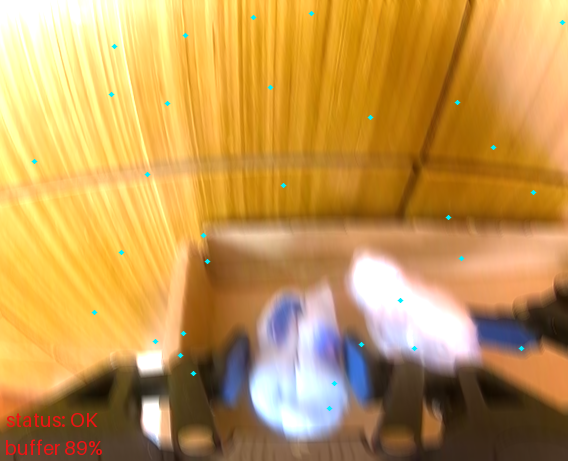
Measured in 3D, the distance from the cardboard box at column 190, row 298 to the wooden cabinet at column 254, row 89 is 0.10 metres.
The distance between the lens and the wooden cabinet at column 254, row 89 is 0.12 metres.
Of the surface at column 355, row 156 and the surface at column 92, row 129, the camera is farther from the surface at column 355, row 156.
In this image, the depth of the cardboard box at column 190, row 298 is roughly 0.15 metres.
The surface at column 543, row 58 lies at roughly 0.11 metres from the camera.
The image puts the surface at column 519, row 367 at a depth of 0.16 metres.
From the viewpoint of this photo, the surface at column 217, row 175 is 0.14 metres away.
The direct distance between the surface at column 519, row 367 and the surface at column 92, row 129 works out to 0.25 metres.
